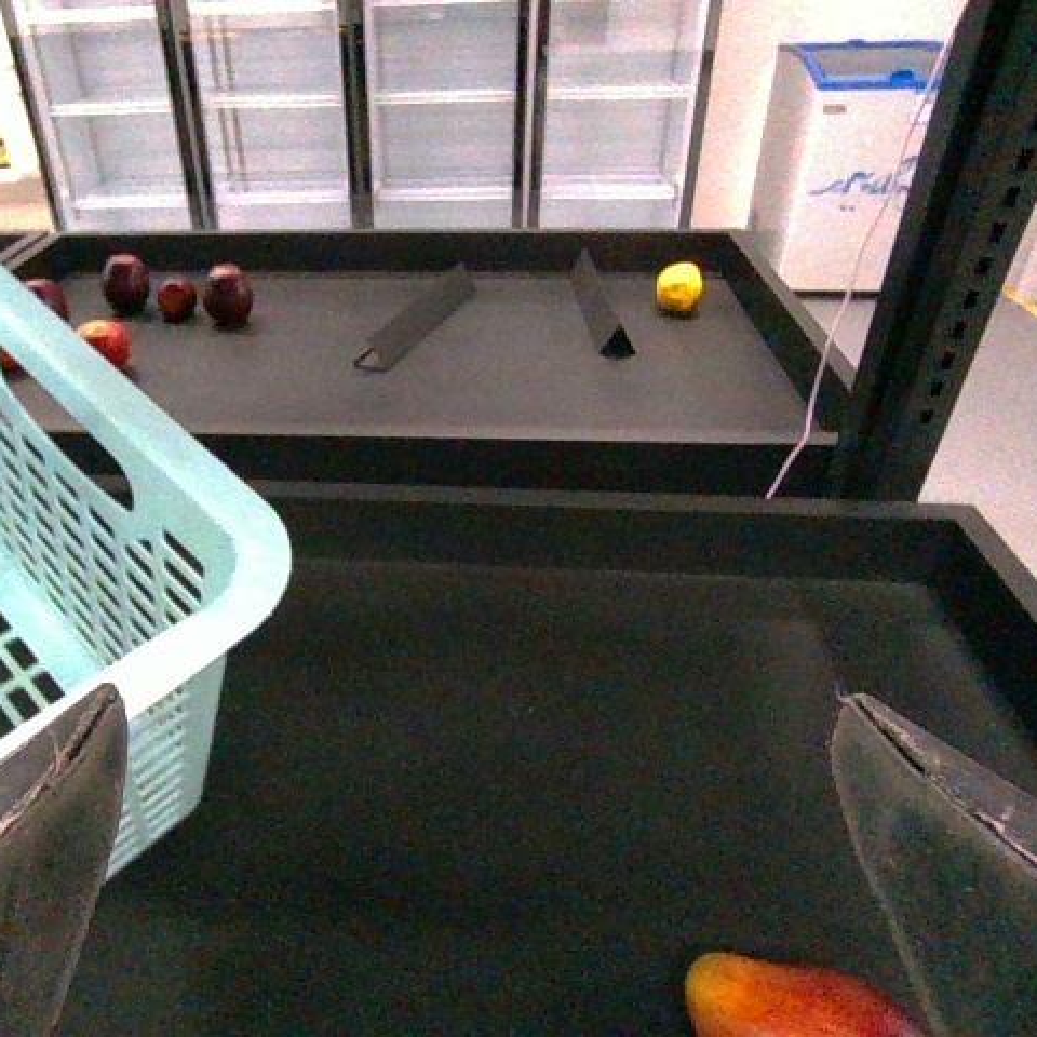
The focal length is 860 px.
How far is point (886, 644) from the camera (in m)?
0.691
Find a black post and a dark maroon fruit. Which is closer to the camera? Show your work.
Black post: at (1025, 52), depth: about 56.8 cm
Dark maroon fruit: at (128, 275), depth: about 131.6 cm
Compare the depths: 56.8 < 131.6
Answer: black post
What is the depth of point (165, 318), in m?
1.304
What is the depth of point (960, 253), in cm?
63.4
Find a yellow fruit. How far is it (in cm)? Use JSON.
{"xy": [679, 281], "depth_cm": 124.7}
